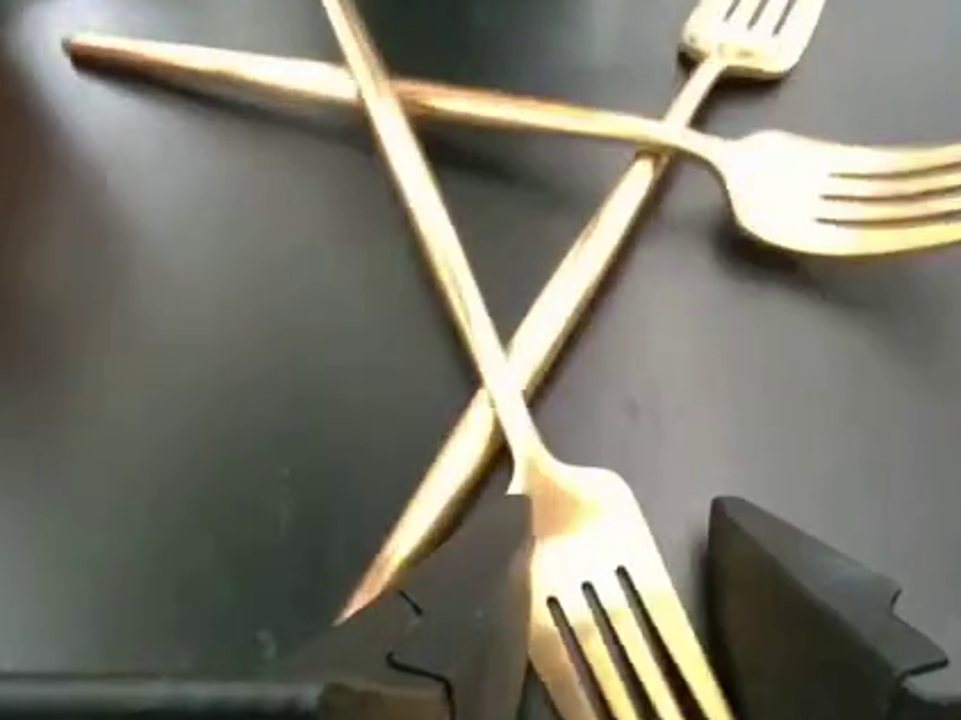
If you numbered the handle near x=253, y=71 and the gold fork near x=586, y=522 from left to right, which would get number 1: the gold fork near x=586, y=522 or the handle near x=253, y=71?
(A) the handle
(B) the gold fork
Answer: (A)
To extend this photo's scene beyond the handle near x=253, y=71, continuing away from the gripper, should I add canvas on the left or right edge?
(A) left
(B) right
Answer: (A)
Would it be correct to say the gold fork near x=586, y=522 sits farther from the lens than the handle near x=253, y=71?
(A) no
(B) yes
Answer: (A)
